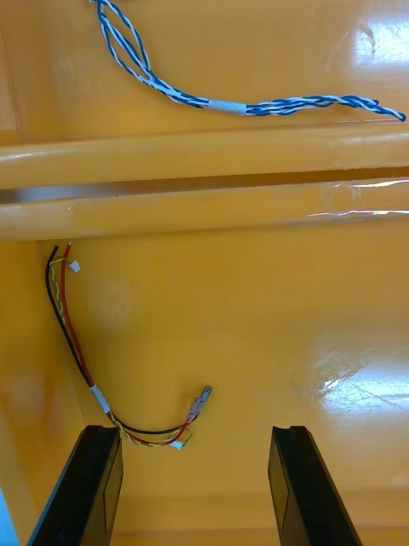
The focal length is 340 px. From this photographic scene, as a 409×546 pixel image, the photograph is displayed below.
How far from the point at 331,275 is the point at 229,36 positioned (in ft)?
0.46

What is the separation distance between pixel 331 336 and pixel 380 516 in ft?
0.58

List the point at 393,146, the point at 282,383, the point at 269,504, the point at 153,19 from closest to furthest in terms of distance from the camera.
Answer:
the point at 393,146
the point at 153,19
the point at 282,383
the point at 269,504

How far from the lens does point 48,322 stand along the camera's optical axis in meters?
0.21

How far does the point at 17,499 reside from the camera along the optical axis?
18.0 cm

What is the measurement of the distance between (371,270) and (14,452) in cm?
22.2

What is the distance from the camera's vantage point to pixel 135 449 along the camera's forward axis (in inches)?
9.88

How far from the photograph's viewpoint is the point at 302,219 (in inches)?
5.11

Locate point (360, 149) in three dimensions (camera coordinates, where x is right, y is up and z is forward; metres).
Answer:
(0.060, 0.045, 0.122)

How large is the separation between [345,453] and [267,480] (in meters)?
0.06

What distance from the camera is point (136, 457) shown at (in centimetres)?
25.3

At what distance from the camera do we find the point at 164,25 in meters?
0.16

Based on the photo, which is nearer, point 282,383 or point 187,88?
point 187,88

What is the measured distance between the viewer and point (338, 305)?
8.29 inches

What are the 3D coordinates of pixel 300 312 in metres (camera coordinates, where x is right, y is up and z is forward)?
(0.065, -0.025, 0.212)

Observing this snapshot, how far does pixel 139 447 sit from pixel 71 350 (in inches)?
3.67

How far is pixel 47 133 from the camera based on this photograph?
0.18m

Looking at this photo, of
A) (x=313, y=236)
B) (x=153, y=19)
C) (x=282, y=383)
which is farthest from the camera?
(x=282, y=383)

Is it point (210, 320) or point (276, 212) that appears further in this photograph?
point (210, 320)

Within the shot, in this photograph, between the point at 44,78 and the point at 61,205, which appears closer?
the point at 61,205

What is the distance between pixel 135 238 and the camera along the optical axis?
0.20 metres

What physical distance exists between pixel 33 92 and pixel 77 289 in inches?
4.38

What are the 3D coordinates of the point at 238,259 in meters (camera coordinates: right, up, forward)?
(0.024, 0.008, 0.202)
